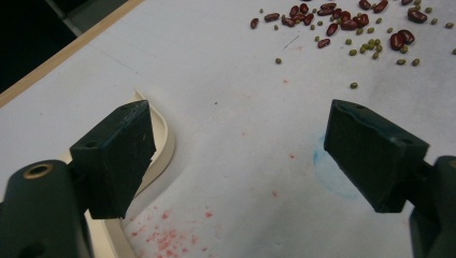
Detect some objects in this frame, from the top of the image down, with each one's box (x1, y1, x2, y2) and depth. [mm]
- red kidney bean: [317, 9, 333, 16]; 234 mm
- red kidney bean: [408, 10, 427, 24]; 196 mm
- red kidney bean: [340, 11, 351, 22]; 222 mm
- red kidney bean: [265, 13, 280, 23]; 255 mm
- red kidney bean: [282, 18, 295, 28]; 240 mm
- red kidney bean: [341, 19, 358, 30]; 213 mm
- red kidney bean: [326, 24, 338, 37]; 218 mm
- red kidney bean: [398, 30, 415, 45]; 187 mm
- red kidney bean: [390, 33, 404, 51]; 186 mm
- red kidney bean: [317, 39, 330, 48]; 212 mm
- cream plastic dustpan: [61, 89, 175, 258]; 148 mm

